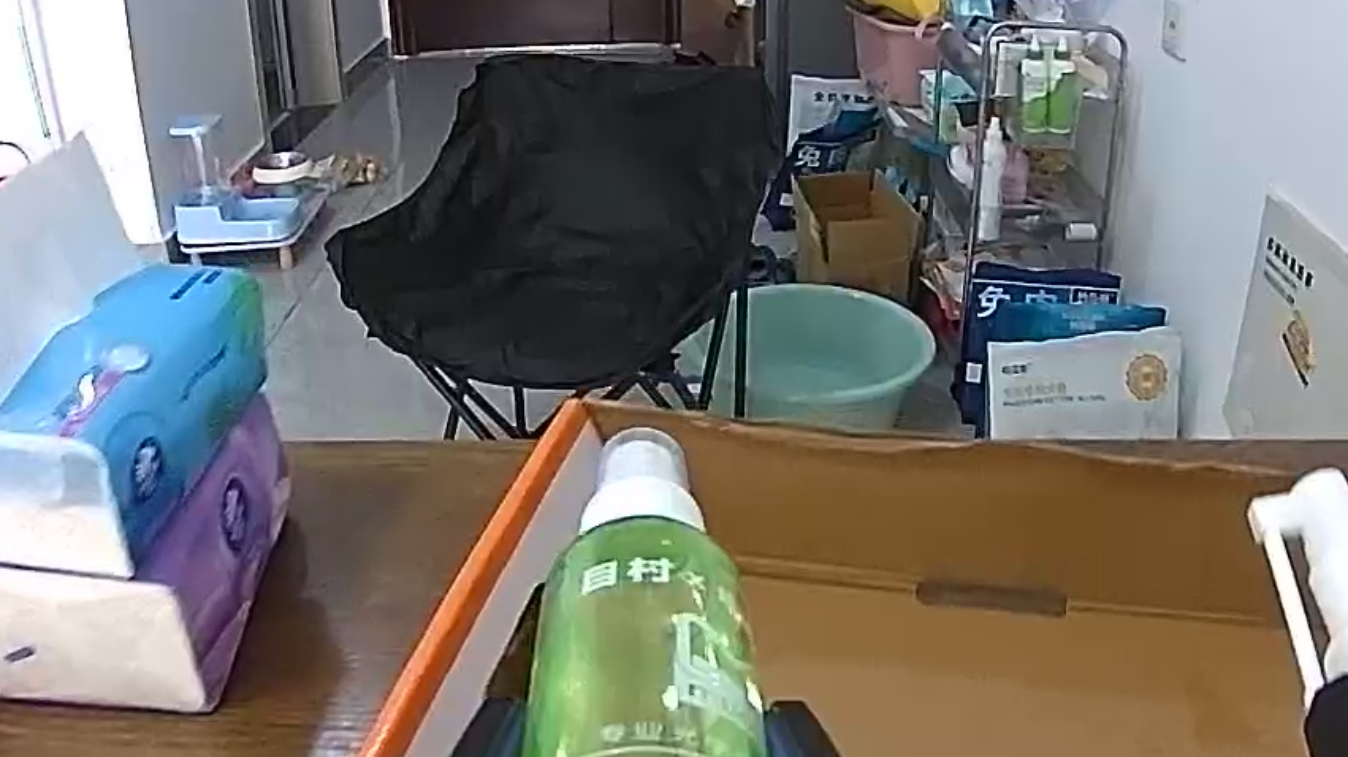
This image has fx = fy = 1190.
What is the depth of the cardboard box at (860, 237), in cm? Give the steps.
Physical span ≈ 22.6 cm
Edges: (799, 237), (917, 237)
Span in pixels = 917 − 799 = 118 px
Depth = focal length × physical span / span in pixels = 1190 × 22.6 / 118 = 227.9 cm
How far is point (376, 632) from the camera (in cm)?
44.0
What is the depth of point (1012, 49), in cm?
178.5
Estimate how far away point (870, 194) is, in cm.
237.4
